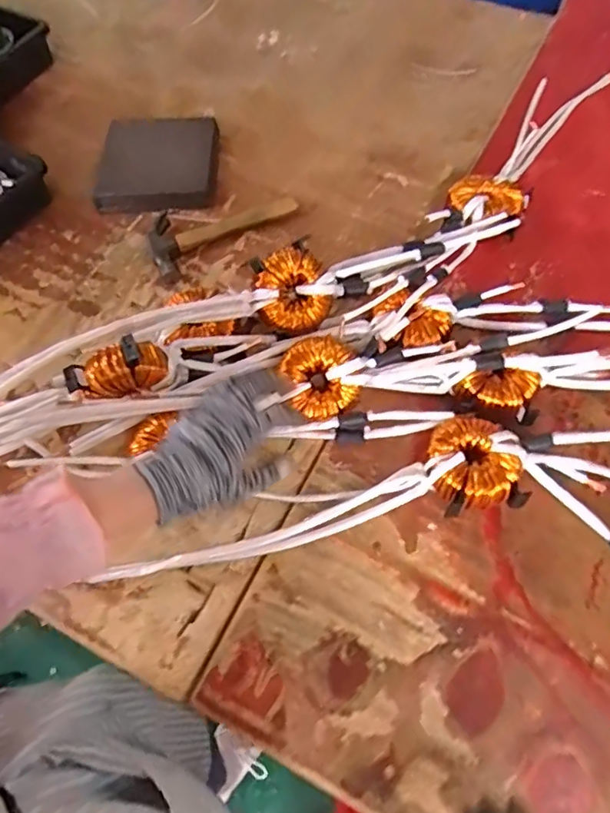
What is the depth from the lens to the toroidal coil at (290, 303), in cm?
63.7
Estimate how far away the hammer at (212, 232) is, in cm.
73.4
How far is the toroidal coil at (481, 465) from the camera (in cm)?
57.6
